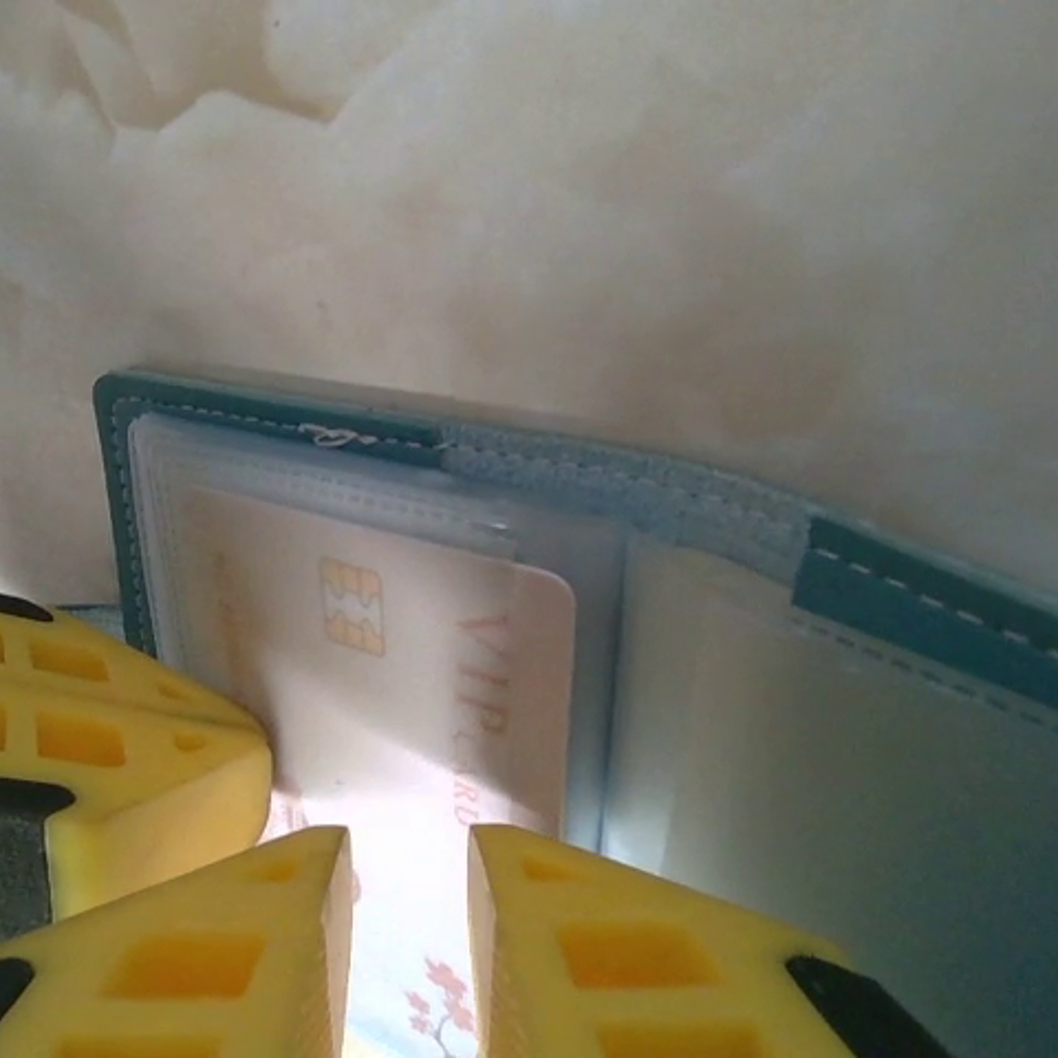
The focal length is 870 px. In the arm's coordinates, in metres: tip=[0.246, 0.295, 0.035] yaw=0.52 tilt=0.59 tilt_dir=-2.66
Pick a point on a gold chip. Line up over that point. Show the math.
Gold chip: pixel (351, 605)
Where the gripper would land: (478, 789)
Gap right in the picture ≈ -0.019 m
Gap up in the picture ≈ 0.019 m
Picture right, in the arm's axes = (cos(yaw), sin(yaw)) = (cos(0.52), sin(0.52)) = (0.868, 0.497)
Picture up, in the arm's axes = (-sin(yaw), cos(yaw)) = (-0.497, 0.868)
Move = gap right · picture right + gap up · picture up = -0.019 · (0.868, 0.497) + 0.019 · (-0.497, 0.868) = (-0.026, 0.007) m
Goal = tip + move = (0.246, 0.295) + (-0.026, 0.007) = (0.220, 0.302) m
Length of the move = √((-0.026)² + 0.007²) = 0.027 m
Lined up already (within 0.02 m)? 0.027 ≥ 0.02, so no
